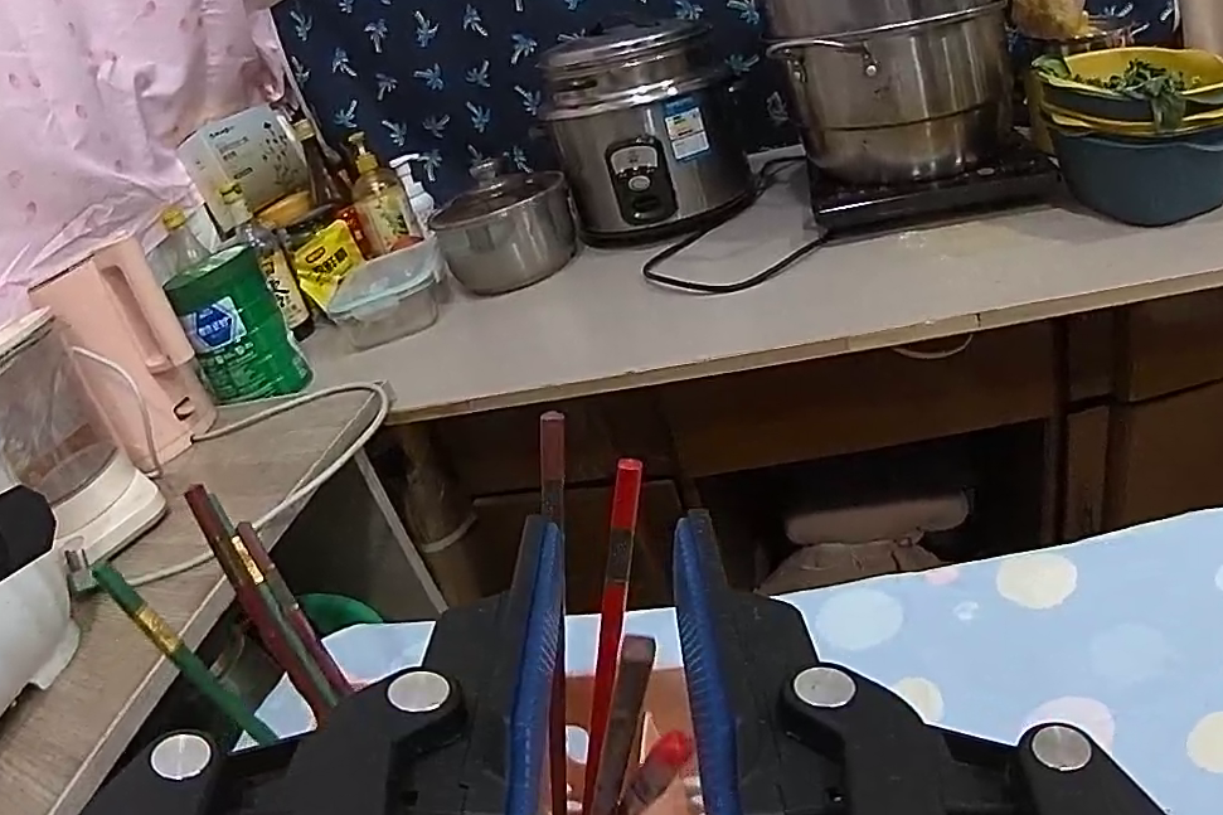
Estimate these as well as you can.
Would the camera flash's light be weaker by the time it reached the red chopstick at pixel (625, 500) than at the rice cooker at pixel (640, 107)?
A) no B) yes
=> A)
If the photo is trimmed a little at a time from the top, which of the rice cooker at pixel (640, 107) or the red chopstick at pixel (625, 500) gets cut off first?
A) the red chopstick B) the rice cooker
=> B)
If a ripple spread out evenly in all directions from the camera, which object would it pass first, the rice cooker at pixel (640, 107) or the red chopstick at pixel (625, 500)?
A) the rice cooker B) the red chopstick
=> B)
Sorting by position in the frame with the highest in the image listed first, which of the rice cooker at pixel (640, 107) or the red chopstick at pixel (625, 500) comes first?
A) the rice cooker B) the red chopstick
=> A)
